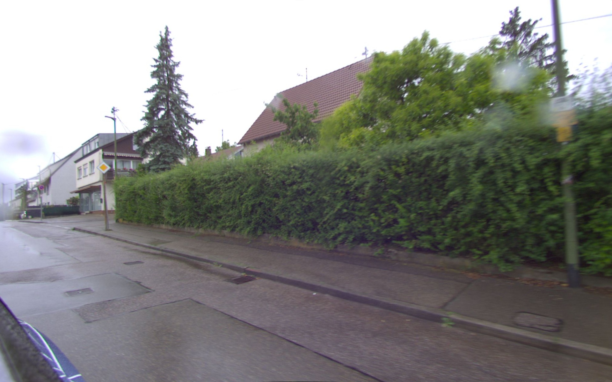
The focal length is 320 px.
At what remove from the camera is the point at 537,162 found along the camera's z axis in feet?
15.3

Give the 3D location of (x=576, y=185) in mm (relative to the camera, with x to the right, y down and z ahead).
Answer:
(3799, -54, 4384)

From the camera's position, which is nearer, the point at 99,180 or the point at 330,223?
the point at 330,223

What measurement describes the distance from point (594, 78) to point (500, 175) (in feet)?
5.25

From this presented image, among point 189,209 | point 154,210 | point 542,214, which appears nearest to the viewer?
point 542,214

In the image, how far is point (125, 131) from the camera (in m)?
36.1

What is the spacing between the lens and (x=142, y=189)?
15.0m

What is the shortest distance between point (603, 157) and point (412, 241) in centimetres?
302

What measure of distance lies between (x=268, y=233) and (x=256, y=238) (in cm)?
58

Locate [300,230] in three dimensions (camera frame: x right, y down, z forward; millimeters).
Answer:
(-24, 1022, 8178)

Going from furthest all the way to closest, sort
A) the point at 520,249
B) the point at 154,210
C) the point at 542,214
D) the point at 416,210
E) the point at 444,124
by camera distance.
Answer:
the point at 154,210 → the point at 444,124 → the point at 416,210 → the point at 520,249 → the point at 542,214

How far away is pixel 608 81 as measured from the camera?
421 cm

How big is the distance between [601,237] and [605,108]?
1.71 m

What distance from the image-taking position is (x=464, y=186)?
530 cm

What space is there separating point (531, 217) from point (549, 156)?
2.87 feet

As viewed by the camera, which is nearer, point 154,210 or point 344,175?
point 344,175

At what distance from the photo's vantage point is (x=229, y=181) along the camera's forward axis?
9.75 metres

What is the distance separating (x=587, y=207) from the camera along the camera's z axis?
441 centimetres

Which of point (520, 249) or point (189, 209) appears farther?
point (189, 209)

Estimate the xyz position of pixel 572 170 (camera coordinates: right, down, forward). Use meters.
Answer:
(3.79, -0.26, 4.44)

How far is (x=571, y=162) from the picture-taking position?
439cm

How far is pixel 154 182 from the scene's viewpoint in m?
14.1

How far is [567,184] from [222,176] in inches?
325
